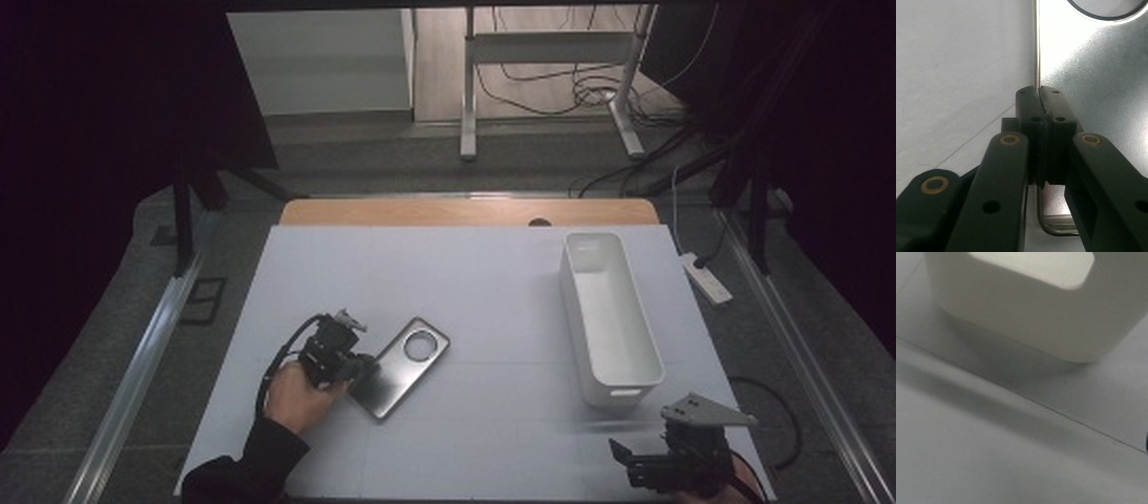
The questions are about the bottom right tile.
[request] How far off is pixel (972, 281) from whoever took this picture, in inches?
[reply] 5.2
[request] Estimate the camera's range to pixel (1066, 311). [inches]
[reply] 5.1
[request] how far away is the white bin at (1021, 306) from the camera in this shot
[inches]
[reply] 5.4
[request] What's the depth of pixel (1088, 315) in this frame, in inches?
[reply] 5.1
